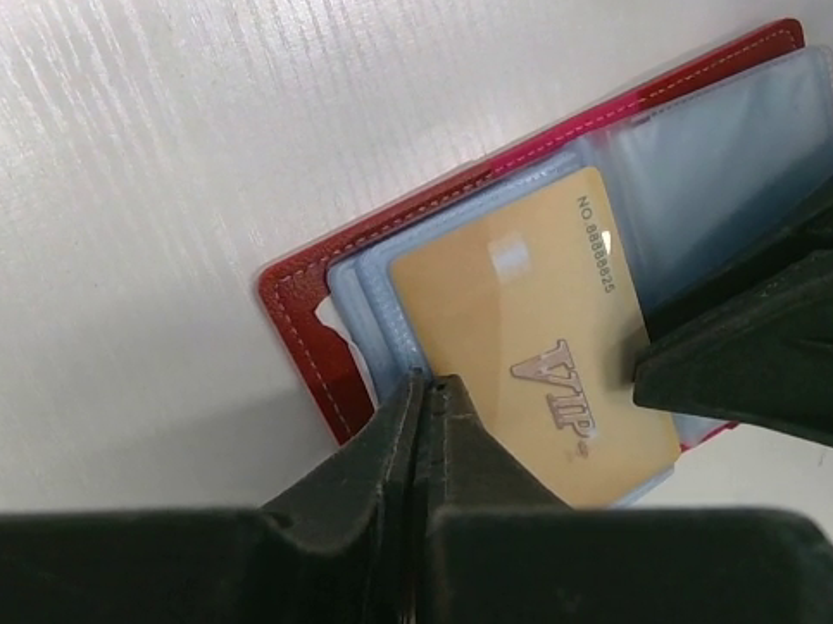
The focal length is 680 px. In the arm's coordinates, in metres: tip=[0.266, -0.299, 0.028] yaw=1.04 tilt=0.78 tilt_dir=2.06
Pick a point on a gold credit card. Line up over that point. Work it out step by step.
Gold credit card: pixel (521, 305)
Where the gripper would land: (410, 371)
Gap right in the image ≈ 0.021 m
Gap up in the image ≈ 0.017 m
Image right, in the arm's axes = (cos(yaw), sin(yaw)) = (cos(1.04), sin(1.04)) = (0.506, 0.862)
Image up, in the arm's axes = (-sin(yaw), cos(yaw)) = (-0.862, 0.506)
Move = gap right × image right + gap up × image up = 0.021 × (0.506, 0.862) + 0.017 × (-0.862, 0.506) = (-0.004, 0.027) m
Goal = tip + move = (0.266, -0.299) + (-0.004, 0.027) = (0.262, -0.272) m
Length of the move = √((-0.004)² + 0.027²) = 0.027 m
Lined up before moving (within 0.02 m)? 0.027 ≥ 0.02, so no
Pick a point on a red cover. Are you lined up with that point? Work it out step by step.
Red cover: pixel (292, 287)
Where the gripper would land: (410, 371)
Gap right in the image ≈ -0.027 m
Gap up in the image ≈ 0.024 m
Image right, in the arm's axes = (cos(yaw), sin(yaw)) = (cos(1.04), sin(1.04)) = (0.506, 0.862)
Image up, in the arm's axes = (-sin(yaw), cos(yaw)) = (-0.862, 0.506)
Move = gap right × image right + gap up × image up = -0.027 × (0.506, 0.862) + 0.024 × (-0.862, 0.506) = (-0.034, -0.011) m
Goal = tip + move = (0.266, -0.299) + (-0.034, -0.011) = (0.232, -0.310) m
Length of the move = √((-0.034)² + (-0.011)²) = 0.036 m
Lined up (within 0.02 m)? 0.036 ≥ 0.02, so no
